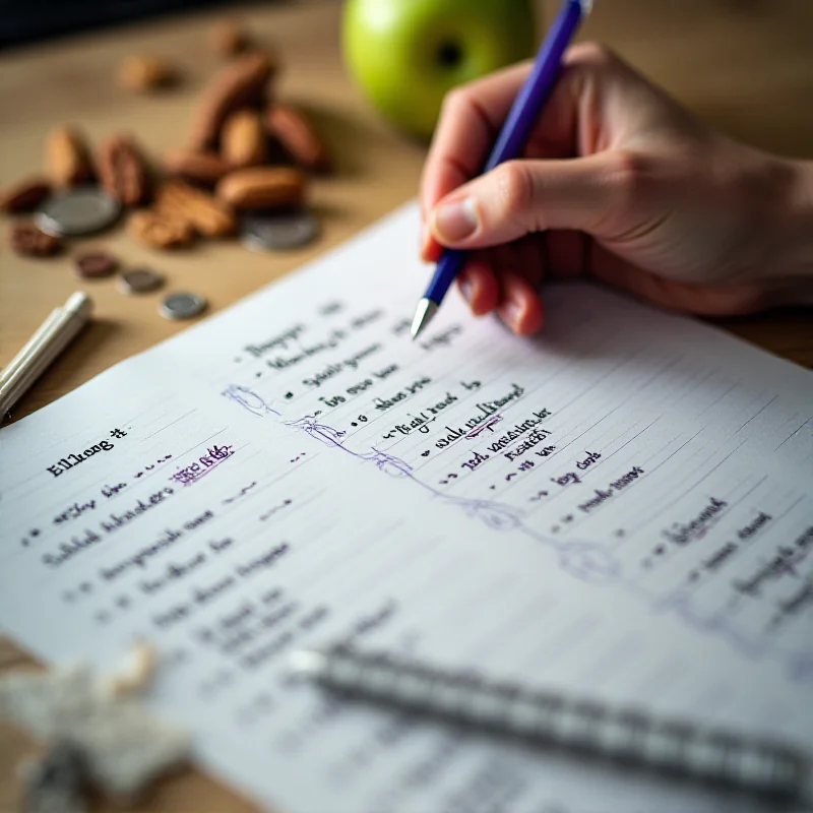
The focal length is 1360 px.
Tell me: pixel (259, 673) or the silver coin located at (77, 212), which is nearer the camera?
Pixel (259, 673)
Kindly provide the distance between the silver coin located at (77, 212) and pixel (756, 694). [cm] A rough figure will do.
26cm
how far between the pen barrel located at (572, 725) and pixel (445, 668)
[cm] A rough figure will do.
3cm
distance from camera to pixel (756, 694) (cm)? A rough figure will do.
31cm
